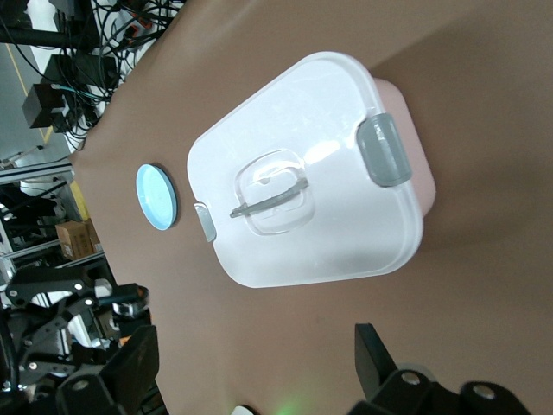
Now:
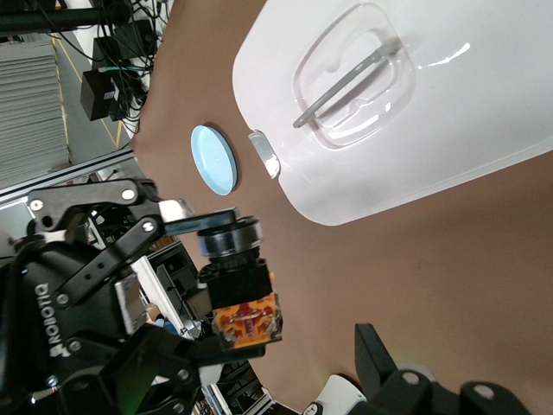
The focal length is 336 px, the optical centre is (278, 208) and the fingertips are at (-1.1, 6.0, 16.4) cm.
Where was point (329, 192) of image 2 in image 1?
[251, 263]
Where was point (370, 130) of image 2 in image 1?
[284, 229]
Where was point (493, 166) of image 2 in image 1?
[353, 275]
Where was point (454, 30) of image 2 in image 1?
[337, 192]
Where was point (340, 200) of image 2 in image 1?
[259, 271]
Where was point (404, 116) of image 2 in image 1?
[307, 228]
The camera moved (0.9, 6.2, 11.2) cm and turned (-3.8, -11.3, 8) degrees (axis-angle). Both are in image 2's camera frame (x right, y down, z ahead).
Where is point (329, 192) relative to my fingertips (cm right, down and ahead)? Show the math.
In image 1: (251, 263)
Lens distortion: small
Without the rotation = (251, 263) rotated by (3.8, 11.3, -8) degrees = (324, 239)
Shift in y = 239 - 192 = 47 px
Pixels from centre = 239 - 208 = 31 px
Depth = (focal length · move down - pixels from centre · move ahead) / shift = (336 · 6.2 - 31 · 11.2) / 47 = (2083.2 - 347.2) / 47 = 1736 / 47 = 36.9 cm
Right of the camera = (x - centre x) · depth / focal length = (329 - 278) · 36.9 / 336 = 5.6 cm
Down from the camera = (y - centre y) · depth / focal length = (192 - 208) · 36.9 / 336 = -1.8 cm
From the fingertips = (right, down, depth) - fingertips = (5.6, -1.8, 36.9) - (-1.1, 6.0, 16.4) = (6.7, -7.8, 20.5) cm
Would the fingertips close on that exact spot? no
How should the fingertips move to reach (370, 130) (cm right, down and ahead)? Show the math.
In image 1: (284, 229)
Lens distortion: small
Without the rotation = (284, 229) rotated by (3.8, 11.3, -8) degrees = (353, 201)
Shift in y = 201 - 130 = 71 px
Pixels from centre = 201 - 208 = -7 px
Depth = (focal length · move down - pixels from centre · move ahead) / shift = (336 · 6.2 - (-7) · 11.2) / 71 = (2083.2 - (-78.4)) / 71 = 2161.6 / 71 = 30.4 cm
Right of the camera = (x - centre x) · depth / focal length = (370 - 278) · 30.4 / 336 = 8.3 cm
Down from the camera = (y - centre y) · depth / focal length = (130 - 208) · 30.4 / 336 = -7.1 cm
From the fingertips = (right, down, depth) - fingertips = (8.3, -7.1, 30.4) - (-1.1, 6.0, 16.4) = (9.4, -13.1, 14.0) cm
Would the fingertips close on that exact spot? no
